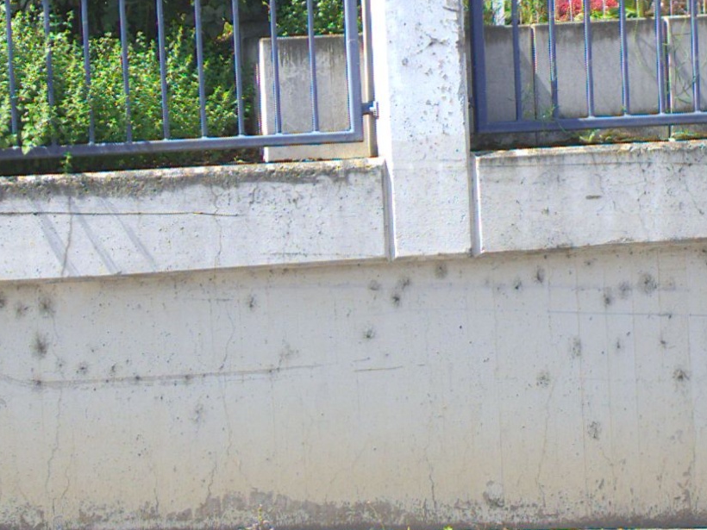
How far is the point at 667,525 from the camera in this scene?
10.5 metres

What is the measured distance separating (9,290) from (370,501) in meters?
1.48

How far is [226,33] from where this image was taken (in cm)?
1076

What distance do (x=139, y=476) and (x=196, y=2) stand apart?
199cm

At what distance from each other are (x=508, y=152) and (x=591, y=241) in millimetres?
504

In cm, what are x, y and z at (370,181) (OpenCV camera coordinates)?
(6, -29, 1018)

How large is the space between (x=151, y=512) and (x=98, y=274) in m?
0.87

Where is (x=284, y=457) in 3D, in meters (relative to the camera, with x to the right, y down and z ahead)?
(-0.24, 0.66, 10.28)

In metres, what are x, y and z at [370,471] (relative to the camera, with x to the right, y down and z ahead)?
(0.06, 0.72, 10.36)

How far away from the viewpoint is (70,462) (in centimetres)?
1019

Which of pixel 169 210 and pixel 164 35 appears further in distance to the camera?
pixel 164 35

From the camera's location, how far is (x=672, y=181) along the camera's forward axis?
10350mm

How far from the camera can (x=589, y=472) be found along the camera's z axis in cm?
1049

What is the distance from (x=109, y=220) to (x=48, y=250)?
0.76ft

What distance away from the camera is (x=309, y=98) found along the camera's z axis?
10444 millimetres

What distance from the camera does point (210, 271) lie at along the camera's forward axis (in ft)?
33.2

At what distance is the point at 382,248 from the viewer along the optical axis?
401 inches

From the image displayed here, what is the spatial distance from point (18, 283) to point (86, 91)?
0.73 metres

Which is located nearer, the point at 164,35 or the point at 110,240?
the point at 110,240

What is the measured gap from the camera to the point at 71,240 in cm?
1003

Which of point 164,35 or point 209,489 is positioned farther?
point 164,35
